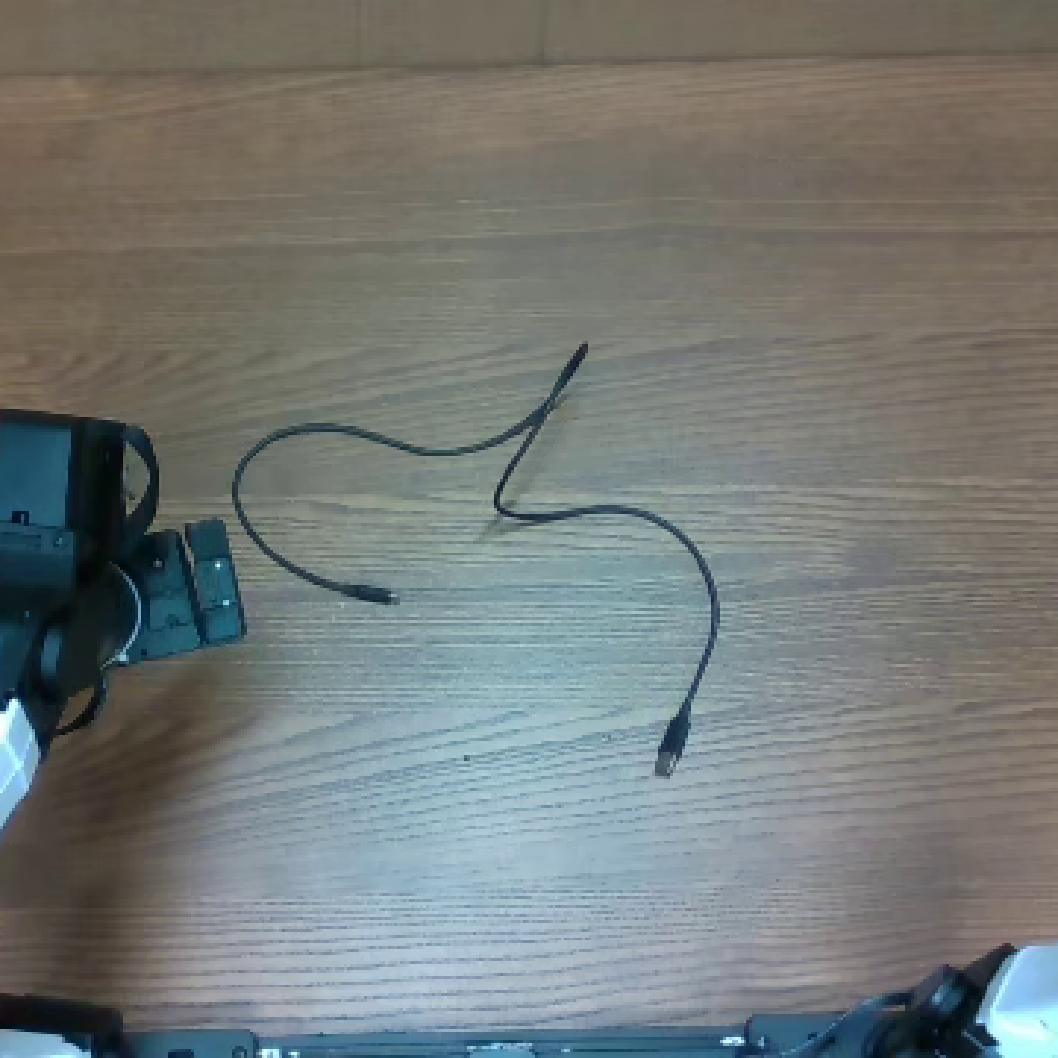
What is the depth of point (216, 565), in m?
0.720
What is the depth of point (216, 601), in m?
0.720
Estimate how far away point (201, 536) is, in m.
0.726
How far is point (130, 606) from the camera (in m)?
0.667
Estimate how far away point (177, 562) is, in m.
0.700
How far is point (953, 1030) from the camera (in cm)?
68.8
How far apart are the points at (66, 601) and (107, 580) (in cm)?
10.2
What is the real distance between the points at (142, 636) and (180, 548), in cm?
5.0
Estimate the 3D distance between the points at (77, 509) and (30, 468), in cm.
3.0
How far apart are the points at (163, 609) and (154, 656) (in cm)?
2.5
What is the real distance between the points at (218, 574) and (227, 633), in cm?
3.2
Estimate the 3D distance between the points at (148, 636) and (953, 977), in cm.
46.1
